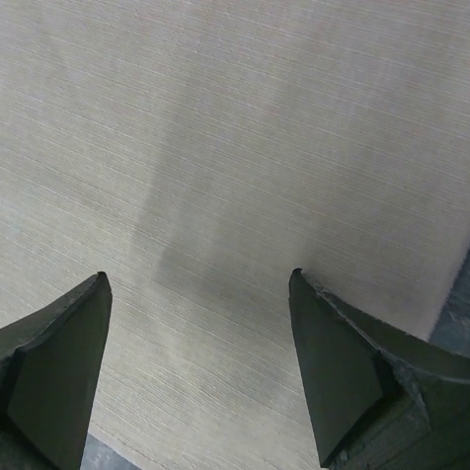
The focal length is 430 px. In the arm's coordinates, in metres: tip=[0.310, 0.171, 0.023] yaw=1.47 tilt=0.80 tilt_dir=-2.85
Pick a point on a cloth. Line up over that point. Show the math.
Cloth: at (193, 144)
Spot straight below the gripper: (215, 271)
Offset right in the image ≈ -0.009 m
Offset up in the image ≈ 0.047 m
Image right, in the arm's axes = (cos(yaw), sin(yaw)) = (cos(1.47), sin(1.47)) = (0.101, 0.995)
Image up, in the arm's axes = (-sin(yaw), cos(yaw)) = (-0.995, 0.101)
Move = offset right · image right + offset up · image up = -0.009 · (0.101, 0.995) + 0.047 · (-0.995, 0.101) = (-0.048, -0.004) m
Goal = tip + move = (0.310, 0.171) + (-0.048, -0.004) = (0.262, 0.167) m
Length of the move = √((-0.048)² + (-0.004)²) = 0.048 m
Already lined up (within 0.02 m)? 0.048 ≥ 0.02, so no
